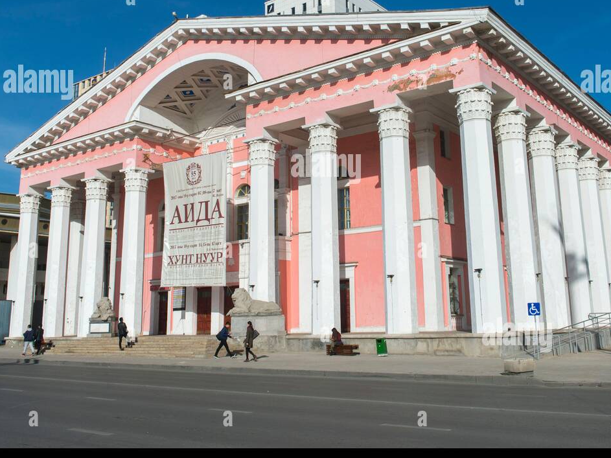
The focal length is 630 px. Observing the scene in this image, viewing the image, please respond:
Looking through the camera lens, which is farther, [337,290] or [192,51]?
[192,51]

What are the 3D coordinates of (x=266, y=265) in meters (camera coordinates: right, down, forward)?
(-1.57, 1.46, 25.67)

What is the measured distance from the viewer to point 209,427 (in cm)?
832

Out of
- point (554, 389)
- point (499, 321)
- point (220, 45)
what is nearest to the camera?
point (554, 389)

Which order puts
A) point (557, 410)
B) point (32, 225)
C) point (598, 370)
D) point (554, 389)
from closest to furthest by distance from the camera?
point (557, 410), point (554, 389), point (598, 370), point (32, 225)

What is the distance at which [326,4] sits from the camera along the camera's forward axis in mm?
68237

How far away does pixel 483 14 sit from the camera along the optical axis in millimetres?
20285

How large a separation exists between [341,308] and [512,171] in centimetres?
1027

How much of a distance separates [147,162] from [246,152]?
5.16 meters

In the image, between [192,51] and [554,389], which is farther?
[192,51]

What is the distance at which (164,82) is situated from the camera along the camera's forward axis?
31196 millimetres

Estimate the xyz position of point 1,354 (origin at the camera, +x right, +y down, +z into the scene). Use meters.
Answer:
(-13.85, 5.71, 29.56)

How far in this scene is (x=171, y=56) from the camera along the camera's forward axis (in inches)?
1212

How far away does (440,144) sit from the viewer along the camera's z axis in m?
27.9

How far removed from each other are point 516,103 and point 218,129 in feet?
53.1

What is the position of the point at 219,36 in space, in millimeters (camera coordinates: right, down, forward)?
(-3932, -8848, 28700)

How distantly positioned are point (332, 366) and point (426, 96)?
10.7m

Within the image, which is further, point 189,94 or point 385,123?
point 189,94

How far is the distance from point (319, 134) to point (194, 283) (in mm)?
9293

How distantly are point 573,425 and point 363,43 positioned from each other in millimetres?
18466

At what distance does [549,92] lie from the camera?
85.5ft

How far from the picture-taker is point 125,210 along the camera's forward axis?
32.3 meters

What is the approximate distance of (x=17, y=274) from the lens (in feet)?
121
